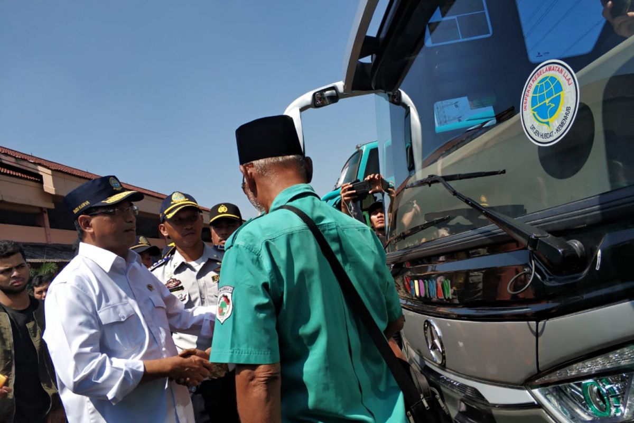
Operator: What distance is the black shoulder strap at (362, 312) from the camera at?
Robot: Roughly 4.9 ft
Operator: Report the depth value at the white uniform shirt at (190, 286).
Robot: Roughly 8.8 ft
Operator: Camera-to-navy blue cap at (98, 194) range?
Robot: Roughly 6.6 ft
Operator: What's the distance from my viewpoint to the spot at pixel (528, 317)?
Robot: Roughly 4.7 ft
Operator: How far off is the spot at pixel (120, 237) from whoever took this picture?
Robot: Roughly 6.6 ft
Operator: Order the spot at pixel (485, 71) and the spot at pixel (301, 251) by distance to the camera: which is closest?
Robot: The spot at pixel (301, 251)
